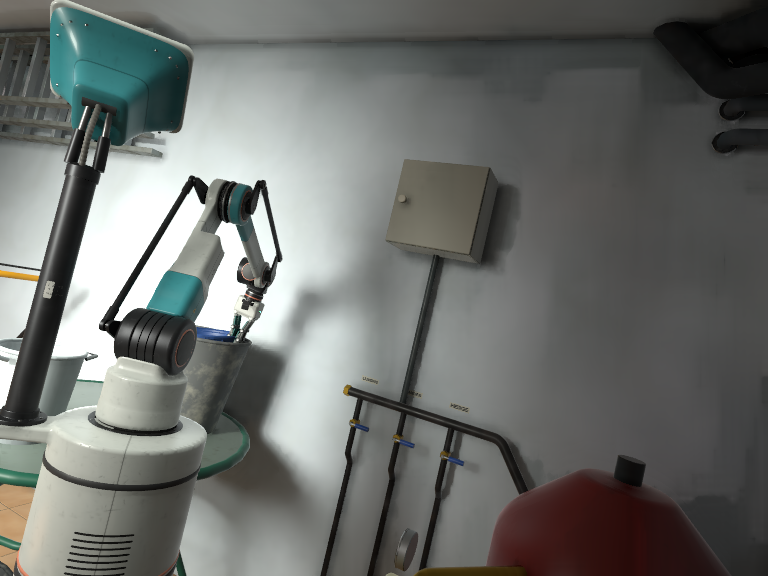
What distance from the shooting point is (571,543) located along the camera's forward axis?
974 millimetres

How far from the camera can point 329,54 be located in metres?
2.02

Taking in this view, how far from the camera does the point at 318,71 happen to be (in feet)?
6.67

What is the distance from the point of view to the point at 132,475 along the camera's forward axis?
88.1cm

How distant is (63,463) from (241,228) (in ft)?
2.22

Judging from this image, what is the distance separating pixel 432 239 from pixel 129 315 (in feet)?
3.00

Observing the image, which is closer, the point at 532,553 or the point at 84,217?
the point at 84,217

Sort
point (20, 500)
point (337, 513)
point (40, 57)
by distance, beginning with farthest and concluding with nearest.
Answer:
point (40, 57) > point (20, 500) > point (337, 513)

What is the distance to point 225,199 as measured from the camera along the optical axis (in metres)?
1.22

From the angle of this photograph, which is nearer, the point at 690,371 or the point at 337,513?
the point at 690,371

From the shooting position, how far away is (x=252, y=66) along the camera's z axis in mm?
2179

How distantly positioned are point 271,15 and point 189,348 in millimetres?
1500

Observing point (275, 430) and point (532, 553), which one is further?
point (275, 430)

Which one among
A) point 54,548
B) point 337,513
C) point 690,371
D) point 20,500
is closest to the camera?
point 54,548

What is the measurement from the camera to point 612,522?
0.99m

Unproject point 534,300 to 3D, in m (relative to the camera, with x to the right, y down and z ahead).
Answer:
(0.490, 0.041, 1.576)

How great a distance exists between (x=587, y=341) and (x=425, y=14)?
48.75 inches

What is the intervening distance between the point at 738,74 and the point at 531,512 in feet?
4.04

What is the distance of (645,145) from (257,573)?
6.677 ft

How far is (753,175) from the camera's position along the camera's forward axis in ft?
4.54

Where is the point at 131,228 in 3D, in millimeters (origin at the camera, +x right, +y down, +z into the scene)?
(-1227, -289, 2350)

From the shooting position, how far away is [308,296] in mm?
1911

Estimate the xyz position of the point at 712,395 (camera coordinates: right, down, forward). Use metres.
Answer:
(0.922, 0.302, 1.357)
